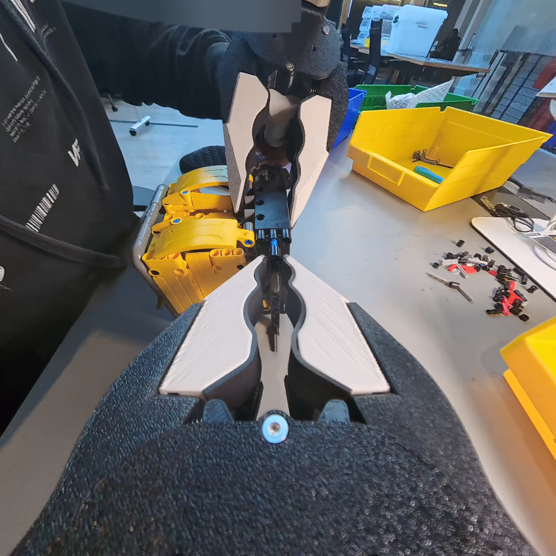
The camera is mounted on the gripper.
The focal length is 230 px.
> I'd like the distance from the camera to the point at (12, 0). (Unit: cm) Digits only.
16.9
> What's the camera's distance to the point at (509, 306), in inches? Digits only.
10.4
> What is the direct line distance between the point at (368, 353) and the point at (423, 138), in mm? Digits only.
684
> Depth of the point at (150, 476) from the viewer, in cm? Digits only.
4.5
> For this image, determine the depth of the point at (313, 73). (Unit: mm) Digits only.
172
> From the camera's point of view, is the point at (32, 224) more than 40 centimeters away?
no
